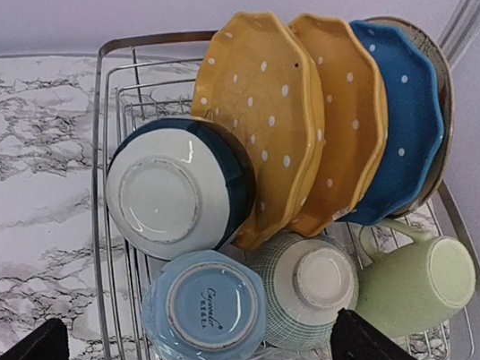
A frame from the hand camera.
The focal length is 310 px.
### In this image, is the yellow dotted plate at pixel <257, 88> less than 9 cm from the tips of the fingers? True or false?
false

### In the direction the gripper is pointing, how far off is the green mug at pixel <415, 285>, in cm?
About 6.5 cm along the axis.

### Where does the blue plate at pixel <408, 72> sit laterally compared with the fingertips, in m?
Roughly 0.179 m right.

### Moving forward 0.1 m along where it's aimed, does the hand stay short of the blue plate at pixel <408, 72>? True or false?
true

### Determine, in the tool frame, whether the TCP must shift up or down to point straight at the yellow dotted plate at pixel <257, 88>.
Shift up.

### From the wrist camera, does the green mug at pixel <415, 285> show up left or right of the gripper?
Confirmed: right.

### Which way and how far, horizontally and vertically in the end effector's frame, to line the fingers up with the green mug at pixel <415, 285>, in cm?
You'd move 16.1 cm right and 5.8 cm down.

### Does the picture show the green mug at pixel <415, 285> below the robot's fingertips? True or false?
False.

